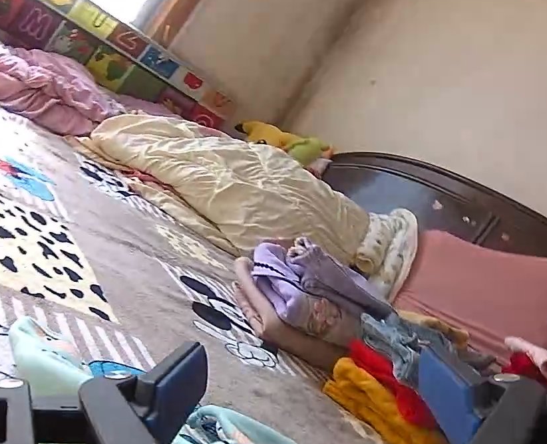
How do pixel 68,162 and pixel 377,217 compare, which is closer to the camera?
A. pixel 68,162
B. pixel 377,217
A
Please determine how far apart pixel 50,248 and pixel 255,122 are.
A. 8.24m
B. 3.77m
C. 1.73m
C
What's the straight distance from pixel 473,75 over to pixel 377,217?
A. 0.46m
B. 0.73m
B
From where this photo was taken, how far away is pixel 50,248?
A. 0.27m
B. 0.56m
B
